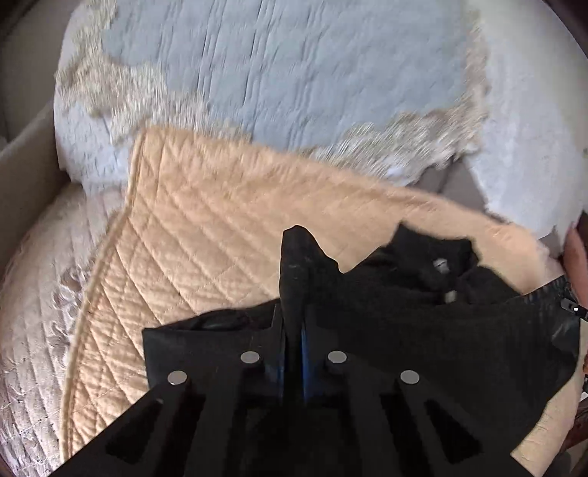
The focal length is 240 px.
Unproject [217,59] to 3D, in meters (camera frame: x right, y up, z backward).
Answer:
(-0.093, 0.224, -0.219)

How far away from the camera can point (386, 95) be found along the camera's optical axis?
0.261 m

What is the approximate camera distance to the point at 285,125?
27.9cm

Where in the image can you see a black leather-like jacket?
(429, 324)

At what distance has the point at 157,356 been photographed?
0.109 metres

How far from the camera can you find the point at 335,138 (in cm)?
29.3

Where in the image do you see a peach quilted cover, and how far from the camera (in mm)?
(226,232), 216 mm

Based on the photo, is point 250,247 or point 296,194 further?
point 296,194

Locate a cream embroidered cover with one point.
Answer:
[30,293]

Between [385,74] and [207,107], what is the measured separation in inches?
9.32

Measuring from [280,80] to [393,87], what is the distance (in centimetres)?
15.4

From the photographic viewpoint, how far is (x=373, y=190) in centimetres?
32.8

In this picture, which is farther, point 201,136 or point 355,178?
point 355,178

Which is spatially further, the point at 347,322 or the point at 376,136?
the point at 376,136

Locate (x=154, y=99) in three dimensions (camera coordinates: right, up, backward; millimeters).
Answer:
(-180, 184, -228)

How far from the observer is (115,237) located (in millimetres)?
173

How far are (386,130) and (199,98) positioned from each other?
255 millimetres

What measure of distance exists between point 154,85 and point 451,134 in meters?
0.458

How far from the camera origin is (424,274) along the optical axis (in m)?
0.202

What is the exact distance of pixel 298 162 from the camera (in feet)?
0.920
